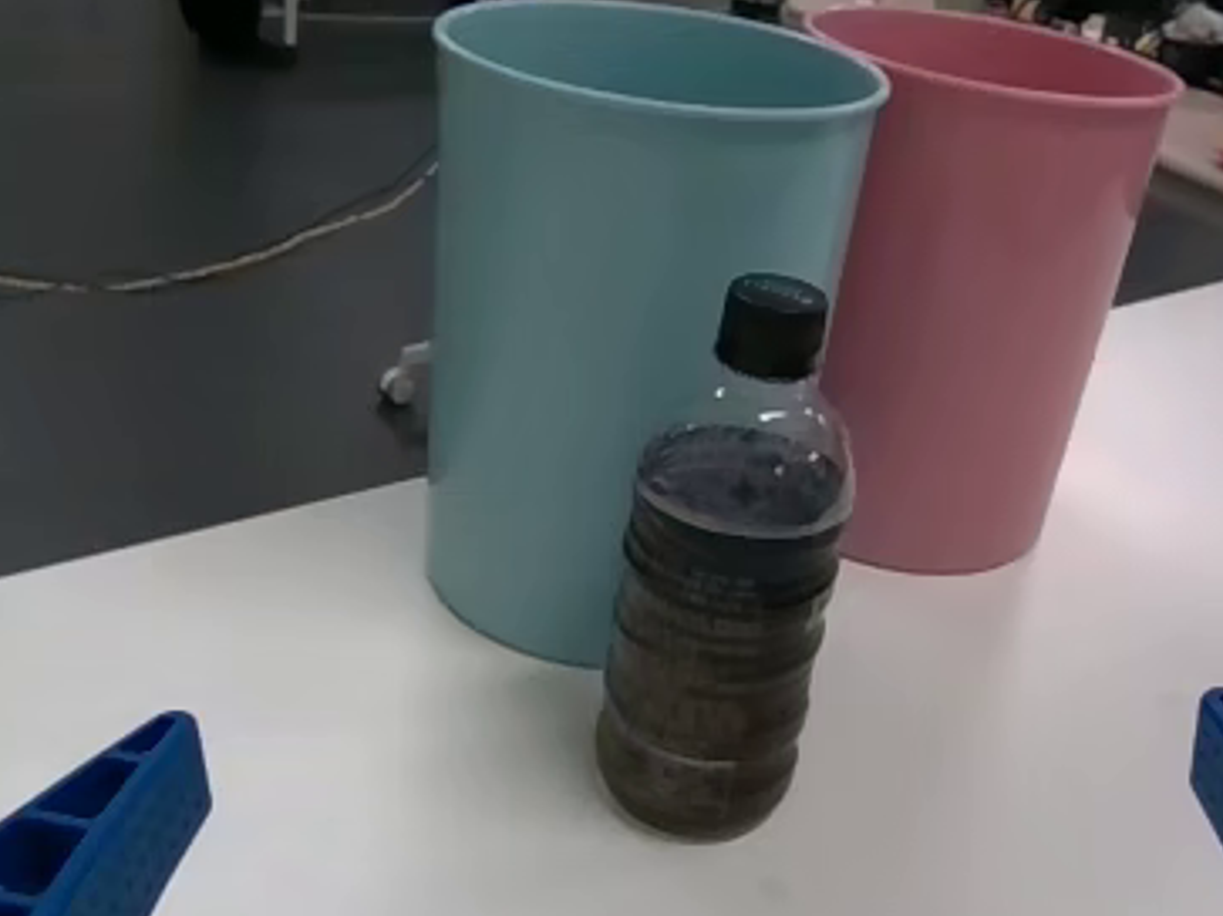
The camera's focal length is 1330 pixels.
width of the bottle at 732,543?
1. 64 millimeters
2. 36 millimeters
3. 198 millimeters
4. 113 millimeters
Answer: 1
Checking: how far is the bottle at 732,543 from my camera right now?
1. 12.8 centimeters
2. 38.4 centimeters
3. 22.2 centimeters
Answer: 2
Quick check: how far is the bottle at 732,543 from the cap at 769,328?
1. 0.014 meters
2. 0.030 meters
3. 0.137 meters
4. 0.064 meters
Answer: 4
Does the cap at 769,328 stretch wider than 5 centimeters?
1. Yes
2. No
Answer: 2
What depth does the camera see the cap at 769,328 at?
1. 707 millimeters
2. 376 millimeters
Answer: 2
